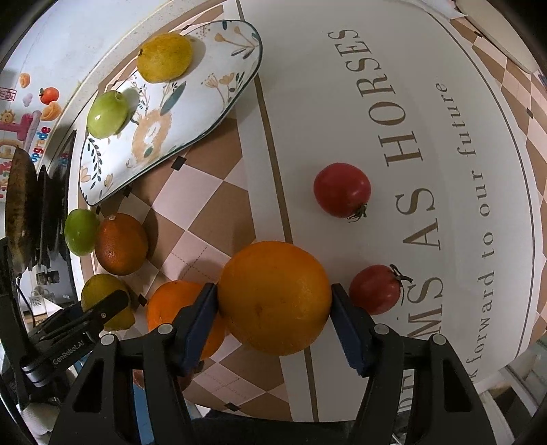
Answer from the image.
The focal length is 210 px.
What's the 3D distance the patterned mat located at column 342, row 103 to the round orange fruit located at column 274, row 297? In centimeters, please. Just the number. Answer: 13.3
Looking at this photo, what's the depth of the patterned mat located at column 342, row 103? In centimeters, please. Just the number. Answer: 12.3
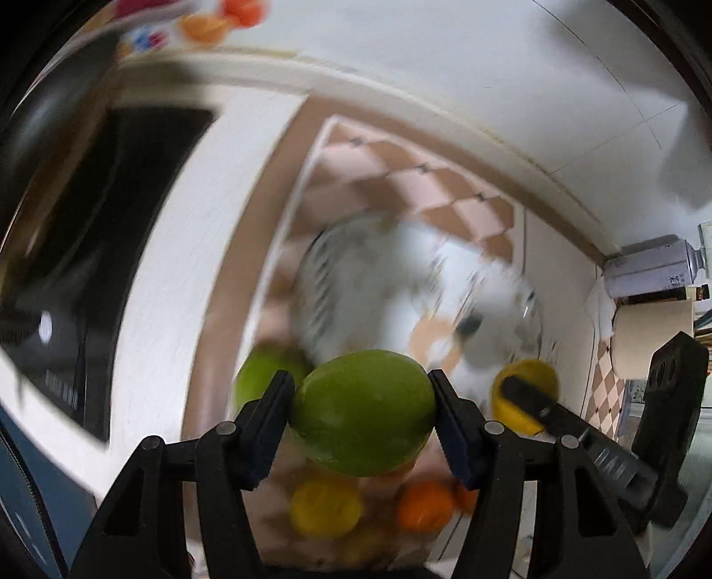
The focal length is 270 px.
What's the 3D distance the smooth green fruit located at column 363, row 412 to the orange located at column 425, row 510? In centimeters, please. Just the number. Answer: 21.4
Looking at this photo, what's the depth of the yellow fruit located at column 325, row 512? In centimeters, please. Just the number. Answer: 17.0
